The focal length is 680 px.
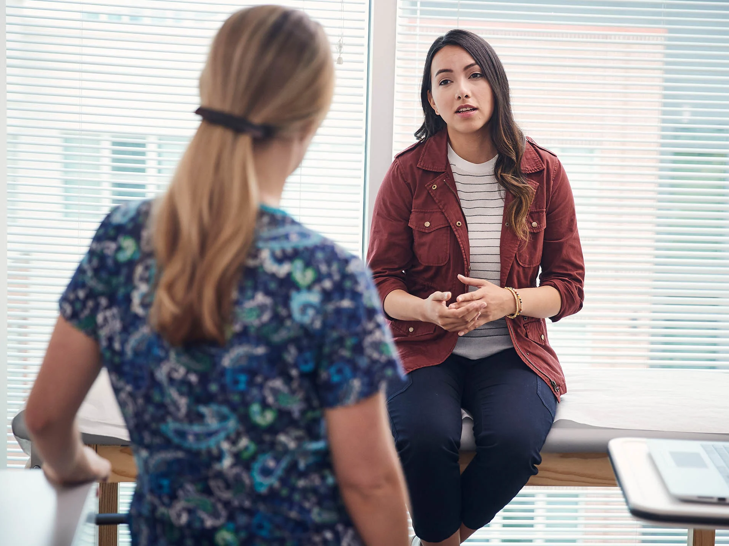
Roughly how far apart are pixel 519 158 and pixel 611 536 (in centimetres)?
164

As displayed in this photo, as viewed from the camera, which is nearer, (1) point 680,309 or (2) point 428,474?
(2) point 428,474

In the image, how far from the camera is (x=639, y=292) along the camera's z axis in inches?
103

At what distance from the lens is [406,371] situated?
198 centimetres

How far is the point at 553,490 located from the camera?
270 cm

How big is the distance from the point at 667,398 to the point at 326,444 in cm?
159

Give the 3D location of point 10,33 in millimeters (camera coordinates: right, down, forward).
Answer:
(-1262, -855, 2484)

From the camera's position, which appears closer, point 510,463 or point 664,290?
point 510,463

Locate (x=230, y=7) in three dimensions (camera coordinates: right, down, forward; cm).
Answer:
(-49, -97, 252)

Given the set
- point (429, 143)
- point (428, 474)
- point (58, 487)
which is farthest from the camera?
point (429, 143)

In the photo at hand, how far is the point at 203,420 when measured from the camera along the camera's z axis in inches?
33.7

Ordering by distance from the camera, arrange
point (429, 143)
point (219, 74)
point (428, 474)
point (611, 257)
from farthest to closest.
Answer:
1. point (611, 257)
2. point (429, 143)
3. point (428, 474)
4. point (219, 74)

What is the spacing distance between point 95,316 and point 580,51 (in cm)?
217

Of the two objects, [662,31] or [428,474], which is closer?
[428,474]

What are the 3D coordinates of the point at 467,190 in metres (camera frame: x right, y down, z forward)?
(0.32, -0.25, 2.09)

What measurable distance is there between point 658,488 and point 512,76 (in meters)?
1.78

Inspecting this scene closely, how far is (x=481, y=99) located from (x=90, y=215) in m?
1.50

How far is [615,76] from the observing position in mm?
2535

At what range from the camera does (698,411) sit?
200 centimetres

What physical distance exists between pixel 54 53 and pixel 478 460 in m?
2.03

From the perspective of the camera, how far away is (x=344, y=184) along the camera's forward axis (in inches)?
102

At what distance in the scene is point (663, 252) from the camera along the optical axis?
8.60 feet

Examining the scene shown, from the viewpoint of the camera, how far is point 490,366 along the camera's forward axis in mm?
1989
